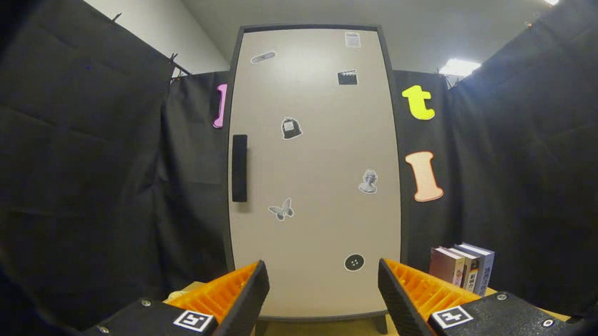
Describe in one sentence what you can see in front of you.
A tall beige cabinet with a black handle and several stickers stands against black curtains decorated with colourful letters, with some books to the right and my two gripper fingers in the foreground.
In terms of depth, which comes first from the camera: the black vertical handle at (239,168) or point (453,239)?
The black vertical handle at (239,168) is closest.
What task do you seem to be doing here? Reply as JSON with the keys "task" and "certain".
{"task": "possibly approaching the cabinet to open its door by the handle", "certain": false}
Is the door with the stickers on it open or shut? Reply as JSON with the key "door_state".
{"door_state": "shut"}
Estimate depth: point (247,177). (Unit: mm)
The camera is 435 mm from point (247,177).
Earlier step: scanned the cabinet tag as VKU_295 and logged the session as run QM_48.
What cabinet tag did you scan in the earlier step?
VKU_295
